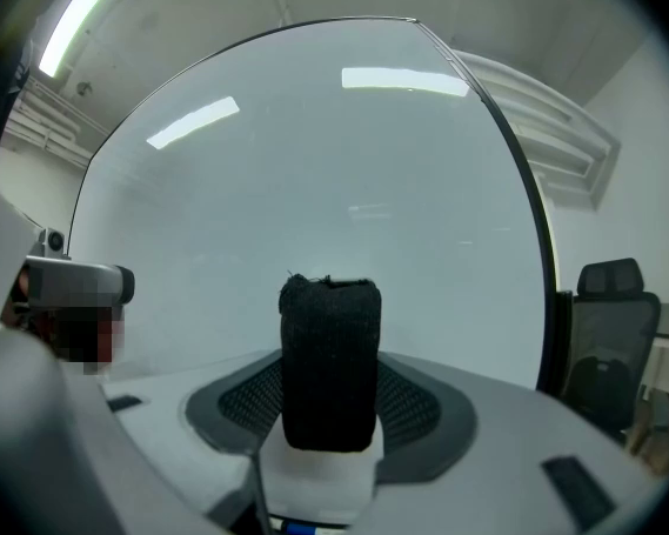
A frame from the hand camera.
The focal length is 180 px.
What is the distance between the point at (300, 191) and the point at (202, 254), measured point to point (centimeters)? 11.3 centimeters
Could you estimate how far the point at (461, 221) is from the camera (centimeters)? 13.2 centimeters
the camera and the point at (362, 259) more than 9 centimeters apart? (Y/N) Y
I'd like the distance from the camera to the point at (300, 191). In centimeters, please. 14.8 centimeters
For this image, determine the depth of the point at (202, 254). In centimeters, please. 15.2 centimeters
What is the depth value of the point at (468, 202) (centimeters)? 13.2 centimeters
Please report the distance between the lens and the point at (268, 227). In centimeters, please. 14.7 centimeters
